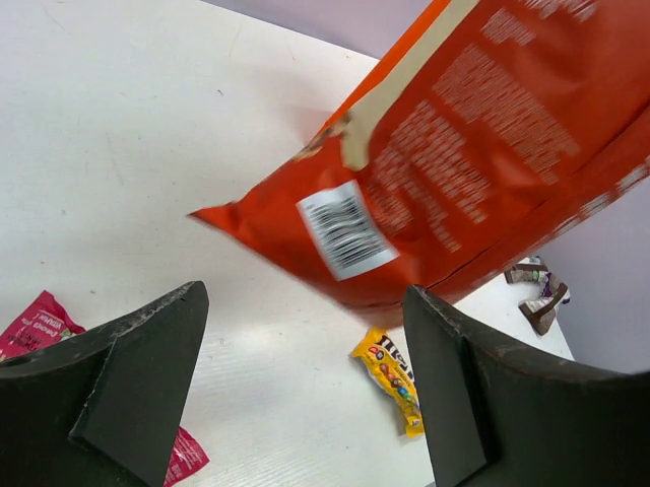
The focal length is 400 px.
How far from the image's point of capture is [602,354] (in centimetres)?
73.4

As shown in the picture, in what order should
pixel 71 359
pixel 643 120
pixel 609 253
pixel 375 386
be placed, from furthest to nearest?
pixel 609 253
pixel 375 386
pixel 643 120
pixel 71 359

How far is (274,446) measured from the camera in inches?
15.04

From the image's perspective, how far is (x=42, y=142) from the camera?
1.252 feet

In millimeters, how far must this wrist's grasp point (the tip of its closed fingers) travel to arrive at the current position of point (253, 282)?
300

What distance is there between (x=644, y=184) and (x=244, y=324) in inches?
27.97

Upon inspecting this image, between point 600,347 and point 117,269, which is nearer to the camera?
point 117,269

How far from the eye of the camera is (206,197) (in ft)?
1.486

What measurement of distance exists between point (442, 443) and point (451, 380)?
0.021 m

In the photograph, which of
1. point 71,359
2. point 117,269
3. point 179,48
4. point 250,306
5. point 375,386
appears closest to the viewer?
point 71,359

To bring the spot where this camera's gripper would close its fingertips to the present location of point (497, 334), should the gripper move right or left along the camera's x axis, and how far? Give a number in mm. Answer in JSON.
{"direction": "right", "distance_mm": 49}

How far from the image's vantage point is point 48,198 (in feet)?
1.196

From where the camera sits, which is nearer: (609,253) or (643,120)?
(643,120)

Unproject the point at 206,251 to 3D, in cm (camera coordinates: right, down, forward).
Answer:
(-11.8, 0.4, 42.7)

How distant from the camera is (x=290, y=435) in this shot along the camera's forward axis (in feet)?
1.295

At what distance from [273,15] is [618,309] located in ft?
2.596

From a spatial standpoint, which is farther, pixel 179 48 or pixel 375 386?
pixel 179 48

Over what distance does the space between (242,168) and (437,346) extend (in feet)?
1.406

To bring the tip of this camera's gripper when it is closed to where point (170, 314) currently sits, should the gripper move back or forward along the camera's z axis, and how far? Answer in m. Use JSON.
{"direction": "back", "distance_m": 0.035}

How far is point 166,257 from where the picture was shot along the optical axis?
40.1 cm

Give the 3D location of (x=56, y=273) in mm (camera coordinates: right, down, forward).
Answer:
(-227, 23, 344)

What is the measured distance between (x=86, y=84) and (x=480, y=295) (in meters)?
0.619

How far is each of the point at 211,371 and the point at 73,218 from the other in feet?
0.635

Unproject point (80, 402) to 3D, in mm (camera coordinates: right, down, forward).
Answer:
(-44, 29, 73)

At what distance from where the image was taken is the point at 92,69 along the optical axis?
17.39 inches

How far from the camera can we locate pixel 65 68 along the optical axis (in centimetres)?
42.4

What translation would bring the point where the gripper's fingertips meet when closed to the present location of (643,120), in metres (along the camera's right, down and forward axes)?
(0.136, -0.068, 0.008)
